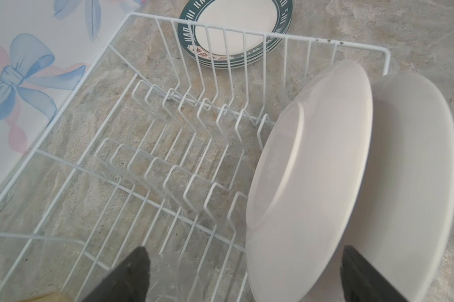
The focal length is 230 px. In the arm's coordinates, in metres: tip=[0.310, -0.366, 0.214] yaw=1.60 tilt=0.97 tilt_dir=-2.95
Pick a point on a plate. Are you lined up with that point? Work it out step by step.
Plate: at (306, 180)
Going straight down, the gripper lands at: (267, 258)
Offset right in the picture ≈ 0.030 m
Offset up in the picture ≈ 0.038 m
Picture right, in the arm's axes = (cos(yaw), sin(yaw)) = (cos(1.60), sin(1.60)) = (-0.029, 1.000)
Picture up, in the arm's axes = (-sin(yaw), cos(yaw)) = (-1.000, -0.029)
Move = offset right · picture right + offset up · picture up = 0.030 · (-0.029, 1.000) + 0.038 · (-1.000, -0.029) = (-0.039, 0.029) m
New position = tip + move = (0.310, -0.366) + (-0.039, 0.029) = (0.271, -0.337) m
Distance to move = √((-0.039)² + 0.029²) = 0.049 m
Lined up (within 0.02 m)? 0.049 ≥ 0.02, so no
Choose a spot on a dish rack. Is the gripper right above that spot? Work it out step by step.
Dish rack: at (135, 172)
Going straight down, the gripper lands at: (267, 258)
Offset right in the picture ≈ -0.211 m
Offset up in the picture ≈ 0.108 m
Picture right, in the arm's axes = (cos(yaw), sin(yaw)) = (cos(1.60), sin(1.60)) = (-0.029, 1.000)
Picture up, in the arm's axes = (-sin(yaw), cos(yaw)) = (-1.000, -0.029)
Move = offset right · picture right + offset up · picture up = -0.211 · (-0.029, 1.000) + 0.108 · (-1.000, -0.029) = (-0.102, -0.214) m
New position = tip + move = (0.310, -0.366) + (-0.102, -0.214) = (0.208, -0.580) m
Distance to move = √((-0.102)² + (-0.214)²) = 0.237 m
Lined up (within 0.02 m)? 0.237 ≥ 0.02, so no
